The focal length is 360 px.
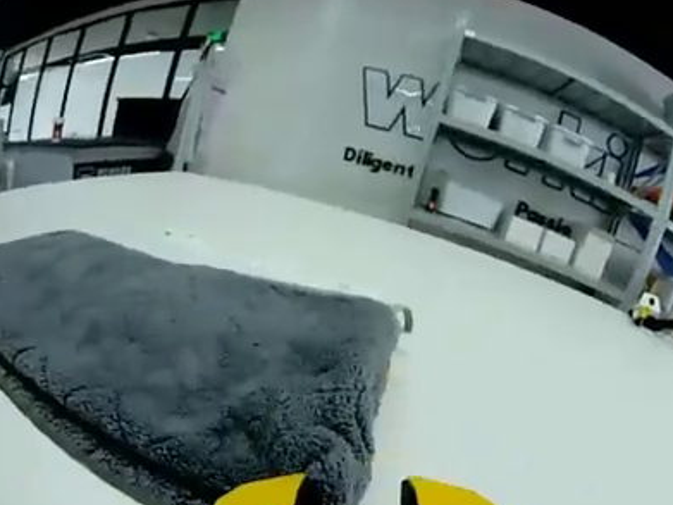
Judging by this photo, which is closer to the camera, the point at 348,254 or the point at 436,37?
the point at 348,254

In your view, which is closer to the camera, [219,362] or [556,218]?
[219,362]

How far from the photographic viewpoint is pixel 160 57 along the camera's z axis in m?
3.234

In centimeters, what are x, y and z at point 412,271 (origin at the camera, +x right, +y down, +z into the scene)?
(11.2, 2.7, 53.0)

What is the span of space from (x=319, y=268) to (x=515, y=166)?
236.8 cm

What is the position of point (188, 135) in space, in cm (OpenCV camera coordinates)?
(-102.4, -85.1, 232.0)

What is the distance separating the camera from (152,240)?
0.391m

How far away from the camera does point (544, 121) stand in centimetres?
184.9

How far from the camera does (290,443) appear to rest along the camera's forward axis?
11.2 cm

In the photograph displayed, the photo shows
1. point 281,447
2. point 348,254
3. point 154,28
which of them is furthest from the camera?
point 154,28

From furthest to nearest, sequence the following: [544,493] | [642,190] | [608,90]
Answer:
[642,190] > [608,90] > [544,493]

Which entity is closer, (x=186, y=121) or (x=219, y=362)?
(x=219, y=362)

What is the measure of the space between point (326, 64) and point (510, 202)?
1.645 metres

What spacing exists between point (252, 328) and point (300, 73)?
8.712ft

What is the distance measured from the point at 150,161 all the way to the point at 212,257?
2398 millimetres

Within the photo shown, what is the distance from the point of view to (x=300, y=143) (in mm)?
2584

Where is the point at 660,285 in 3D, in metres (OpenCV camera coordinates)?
(2.252, 0.108, 1.796)

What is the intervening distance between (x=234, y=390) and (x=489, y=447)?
153 millimetres

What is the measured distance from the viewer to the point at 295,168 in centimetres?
262.6

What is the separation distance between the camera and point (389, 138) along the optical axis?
8.201 feet

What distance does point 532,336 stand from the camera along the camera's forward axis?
38.8cm

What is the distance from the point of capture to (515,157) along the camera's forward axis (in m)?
2.293

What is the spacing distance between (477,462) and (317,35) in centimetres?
282.3
